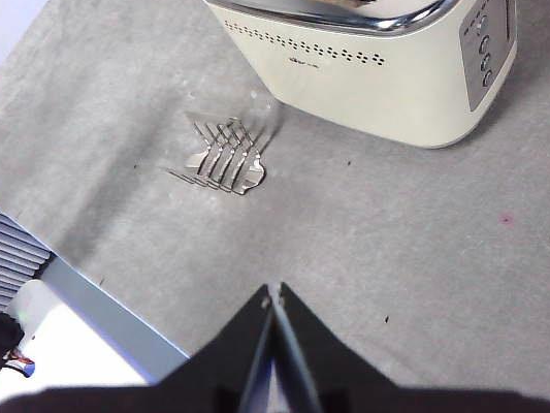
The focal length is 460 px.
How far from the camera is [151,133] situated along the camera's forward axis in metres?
0.625

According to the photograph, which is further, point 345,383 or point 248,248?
point 248,248

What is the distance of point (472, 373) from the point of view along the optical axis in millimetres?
361

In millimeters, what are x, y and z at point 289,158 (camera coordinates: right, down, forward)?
(16, -53, 514)

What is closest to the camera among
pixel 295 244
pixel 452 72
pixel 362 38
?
pixel 362 38

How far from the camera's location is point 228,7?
1.273 feet

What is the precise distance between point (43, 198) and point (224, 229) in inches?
12.35

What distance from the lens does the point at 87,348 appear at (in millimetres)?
532

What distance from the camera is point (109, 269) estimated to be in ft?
1.836

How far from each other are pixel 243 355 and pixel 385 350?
335 millimetres

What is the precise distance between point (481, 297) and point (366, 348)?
0.337ft

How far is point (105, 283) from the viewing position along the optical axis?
0.554m

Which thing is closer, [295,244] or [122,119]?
[295,244]

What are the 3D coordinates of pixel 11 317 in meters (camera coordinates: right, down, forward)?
(-0.321, 0.136, 0.571)

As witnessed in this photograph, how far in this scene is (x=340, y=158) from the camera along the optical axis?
19.16 inches

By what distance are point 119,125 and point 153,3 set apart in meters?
0.226

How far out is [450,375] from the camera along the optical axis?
36.7cm

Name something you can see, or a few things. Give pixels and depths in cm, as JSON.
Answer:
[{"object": "toaster", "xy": [369, 46], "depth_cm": 32.5}, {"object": "rack", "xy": [223, 155], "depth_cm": 55.1}]
